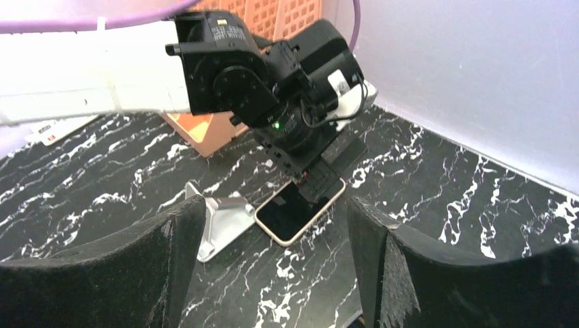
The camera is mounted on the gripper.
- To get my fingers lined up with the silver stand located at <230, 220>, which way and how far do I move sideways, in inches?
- left 3.3 in
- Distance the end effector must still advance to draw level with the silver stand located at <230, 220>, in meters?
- 0.152 m
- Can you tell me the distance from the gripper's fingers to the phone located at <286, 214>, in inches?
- 12.4 in
